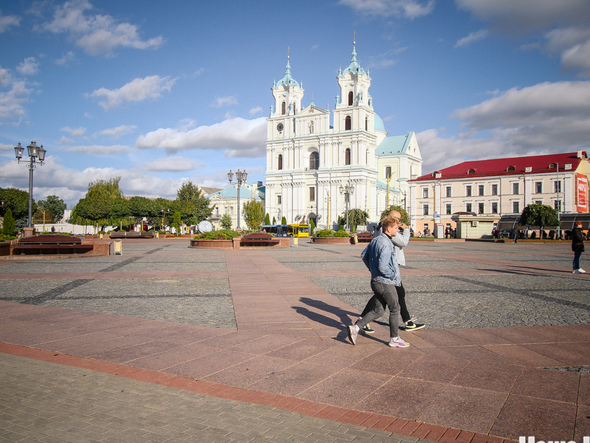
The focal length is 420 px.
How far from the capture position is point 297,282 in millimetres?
11249

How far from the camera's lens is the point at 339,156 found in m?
79.7

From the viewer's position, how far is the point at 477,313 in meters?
7.46

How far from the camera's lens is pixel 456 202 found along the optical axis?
7153 cm

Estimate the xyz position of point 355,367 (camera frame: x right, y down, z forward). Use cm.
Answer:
(68, 164, 475)

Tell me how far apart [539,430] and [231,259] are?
16.4 m

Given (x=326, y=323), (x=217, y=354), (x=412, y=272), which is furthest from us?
(x=412, y=272)

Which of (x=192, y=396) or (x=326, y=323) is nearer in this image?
(x=192, y=396)

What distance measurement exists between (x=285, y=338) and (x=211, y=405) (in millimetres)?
2207

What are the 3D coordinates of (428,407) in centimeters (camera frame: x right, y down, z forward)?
(117, 164, 369)

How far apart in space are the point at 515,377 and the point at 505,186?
71.2 meters

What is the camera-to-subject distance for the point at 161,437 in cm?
324

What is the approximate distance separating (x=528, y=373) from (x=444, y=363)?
33.6 inches

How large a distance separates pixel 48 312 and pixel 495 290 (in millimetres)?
9501

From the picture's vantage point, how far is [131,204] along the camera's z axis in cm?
7586

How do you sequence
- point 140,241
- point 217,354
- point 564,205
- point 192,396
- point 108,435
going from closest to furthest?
point 108,435 < point 192,396 < point 217,354 < point 140,241 < point 564,205

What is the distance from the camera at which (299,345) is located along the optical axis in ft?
18.4

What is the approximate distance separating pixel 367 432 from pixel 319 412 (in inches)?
19.0

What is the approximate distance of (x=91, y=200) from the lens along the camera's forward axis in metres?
76.4

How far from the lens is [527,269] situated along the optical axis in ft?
49.4

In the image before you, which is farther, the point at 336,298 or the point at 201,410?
the point at 336,298

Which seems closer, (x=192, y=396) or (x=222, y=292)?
(x=192, y=396)

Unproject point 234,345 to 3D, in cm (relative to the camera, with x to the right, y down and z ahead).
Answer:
(-79, 162, 554)
